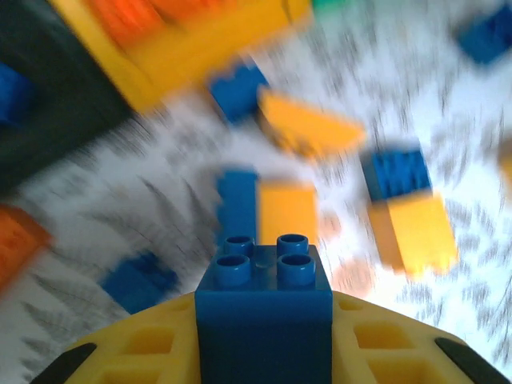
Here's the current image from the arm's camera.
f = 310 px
1. If you pan a magnifier upward starting at the photo's bottom edge, which of the long blue block seen at <237, 216> or the small blue block seen at <234, 91> does it pass over first?
the long blue block
2. Scanning sideways across the image, starting from which edge, right or left, would the small blue plastic cube seen at <395, 174> turn up sooner?
right
3. Would the left-right distance between the small blue block seen at <234, 91> and the small blue plastic cube seen at <395, 174> start shrinking if the small blue block seen at <234, 91> rolled toward the left of the picture?
no
4. Using the usual image convention with the origin at the top-left corner, which has a smaller row index: the small blue block seen at <234, 91> or the small blue plastic cube seen at <395, 174>?
the small blue block
